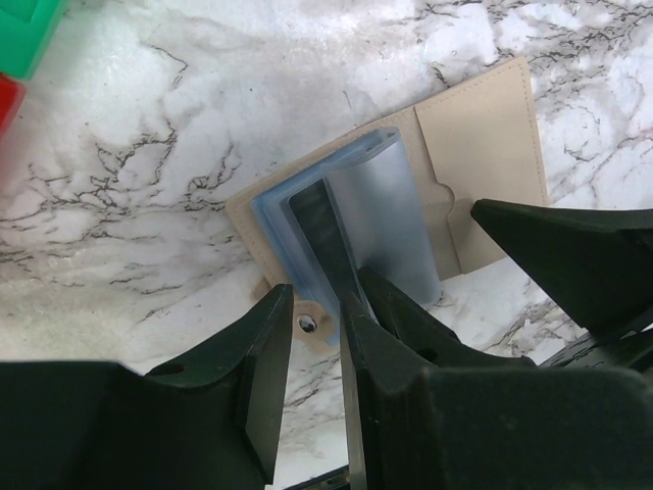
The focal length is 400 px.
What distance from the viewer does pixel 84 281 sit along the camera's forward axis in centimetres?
17.0

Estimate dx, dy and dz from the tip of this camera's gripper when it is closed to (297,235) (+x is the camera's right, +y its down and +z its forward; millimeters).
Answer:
(-8, -25, 36)

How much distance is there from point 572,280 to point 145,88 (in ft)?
0.645

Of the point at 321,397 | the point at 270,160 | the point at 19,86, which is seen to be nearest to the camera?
the point at 19,86

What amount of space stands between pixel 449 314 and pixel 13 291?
0.231 meters

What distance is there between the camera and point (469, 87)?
0.196 m

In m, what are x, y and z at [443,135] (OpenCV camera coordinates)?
(0.058, -0.058, 0.203)

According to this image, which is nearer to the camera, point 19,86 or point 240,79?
point 19,86

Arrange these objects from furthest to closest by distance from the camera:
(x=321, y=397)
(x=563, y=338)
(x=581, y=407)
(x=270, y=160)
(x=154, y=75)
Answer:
1. (x=563, y=338)
2. (x=321, y=397)
3. (x=270, y=160)
4. (x=154, y=75)
5. (x=581, y=407)

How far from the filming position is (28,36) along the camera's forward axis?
110 mm

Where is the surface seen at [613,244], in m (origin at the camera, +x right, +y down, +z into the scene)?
(0.106, -0.002, 0.147)

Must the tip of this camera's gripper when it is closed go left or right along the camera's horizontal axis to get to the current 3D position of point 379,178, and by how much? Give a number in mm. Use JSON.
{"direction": "right", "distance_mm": 28}

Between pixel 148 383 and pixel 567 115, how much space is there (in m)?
0.276

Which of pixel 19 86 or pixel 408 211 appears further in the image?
pixel 408 211

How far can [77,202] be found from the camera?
6.28 inches

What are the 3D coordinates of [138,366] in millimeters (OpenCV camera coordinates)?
(-93, 57, 192)

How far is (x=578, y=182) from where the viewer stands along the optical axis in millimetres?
263

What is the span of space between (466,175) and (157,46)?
158 millimetres

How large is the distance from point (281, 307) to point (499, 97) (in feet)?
0.520

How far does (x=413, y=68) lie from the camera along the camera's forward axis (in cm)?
19.4

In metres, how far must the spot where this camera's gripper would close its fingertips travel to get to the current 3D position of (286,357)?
0.023

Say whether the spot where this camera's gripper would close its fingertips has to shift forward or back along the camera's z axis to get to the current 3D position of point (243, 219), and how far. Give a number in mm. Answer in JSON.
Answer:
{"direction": "forward", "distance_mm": 38}

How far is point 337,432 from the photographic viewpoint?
25.7 cm

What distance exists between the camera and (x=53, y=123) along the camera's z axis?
14.8 centimetres

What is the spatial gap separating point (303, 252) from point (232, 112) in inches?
2.73

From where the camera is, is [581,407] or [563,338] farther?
[563,338]

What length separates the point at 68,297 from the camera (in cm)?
17.0
